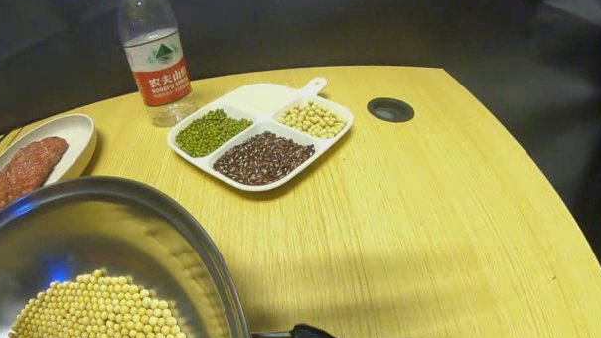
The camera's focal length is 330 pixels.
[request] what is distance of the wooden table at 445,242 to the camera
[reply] Estimated at 8.3 inches.
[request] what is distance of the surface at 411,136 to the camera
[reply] Estimated at 12.3 inches.
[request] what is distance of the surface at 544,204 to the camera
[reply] Estimated at 9.3 inches.
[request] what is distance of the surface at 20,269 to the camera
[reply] Estimated at 6.6 inches.
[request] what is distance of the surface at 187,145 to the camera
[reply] Estimated at 12.0 inches.
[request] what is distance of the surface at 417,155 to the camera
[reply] Estimated at 11.4 inches.
